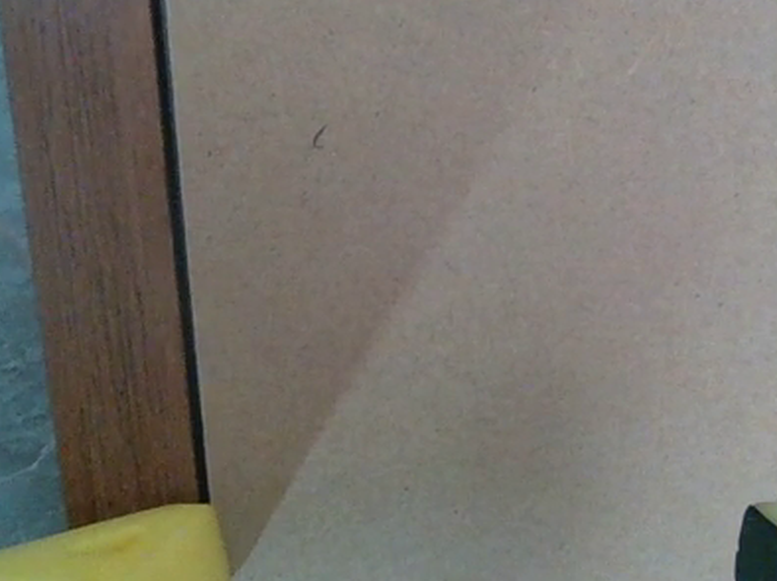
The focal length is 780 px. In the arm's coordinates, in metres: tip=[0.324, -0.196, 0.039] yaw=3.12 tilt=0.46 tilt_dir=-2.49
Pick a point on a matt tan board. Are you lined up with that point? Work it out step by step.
Matt tan board: at (639, 134)
Going straight down, the gripper lands at: (431, 490)
Error right in the image ≈ 0.033 m
Error up in the image ≈ 0.049 m
Image right, in the arm's axes = (cos(yaw), sin(yaw)) = (cos(3.12), sin(3.12)) = (-1.000, 0.022)
Image up, in the arm's axes = (-sin(yaw), cos(yaw)) = (-0.022, -1.000)
Move = error right · image right + error up · image up = 0.033 · (-1.000, 0.022) + 0.049 · (-0.022, -1.000) = (-0.034, -0.048) m
Goal = tip + move = (0.324, -0.196) + (-0.034, -0.048) = (0.290, -0.244) m
Distance to move = √((-0.034)² + (-0.048)²) = 0.059 m
Lined up (within 0.02 m)? 0.059 ≥ 0.02, so no
